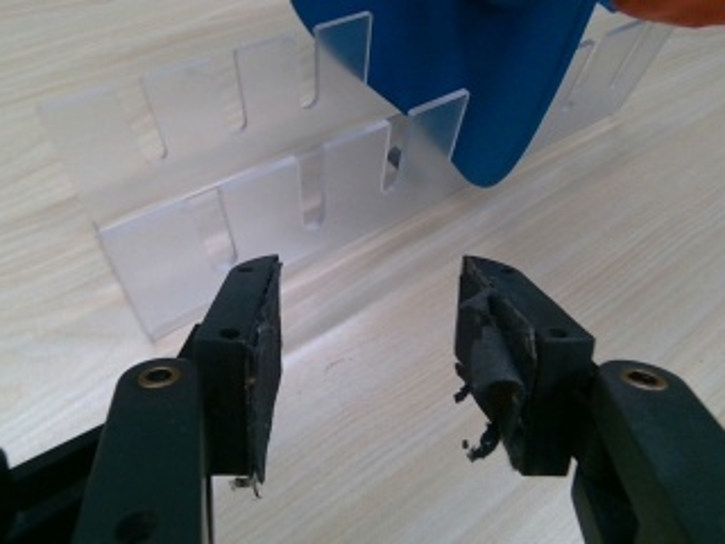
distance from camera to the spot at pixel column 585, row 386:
7.7 centimetres
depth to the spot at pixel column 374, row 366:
19.5 centimetres
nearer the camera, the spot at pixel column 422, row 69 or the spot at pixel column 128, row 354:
the spot at pixel column 128, row 354
